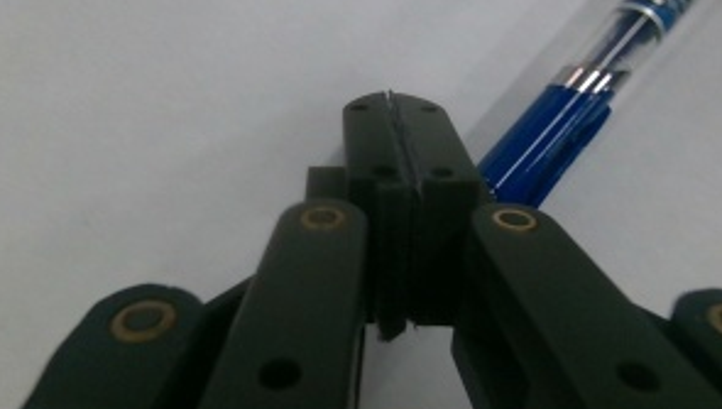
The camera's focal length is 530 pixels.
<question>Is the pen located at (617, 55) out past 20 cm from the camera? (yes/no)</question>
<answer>No.</answer>
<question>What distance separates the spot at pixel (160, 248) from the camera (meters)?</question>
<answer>Approx. 0.102 m.</answer>
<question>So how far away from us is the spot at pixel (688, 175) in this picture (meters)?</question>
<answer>Approx. 0.117 m.</answer>
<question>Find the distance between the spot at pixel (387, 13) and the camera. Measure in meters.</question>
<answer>Approx. 0.110 m.</answer>
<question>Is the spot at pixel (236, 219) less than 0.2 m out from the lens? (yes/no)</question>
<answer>Yes.</answer>
